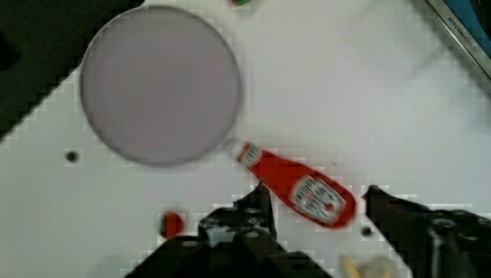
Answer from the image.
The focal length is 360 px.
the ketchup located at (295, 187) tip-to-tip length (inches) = 7.2
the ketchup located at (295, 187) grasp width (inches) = 2.4
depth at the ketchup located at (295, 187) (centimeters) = 49.7
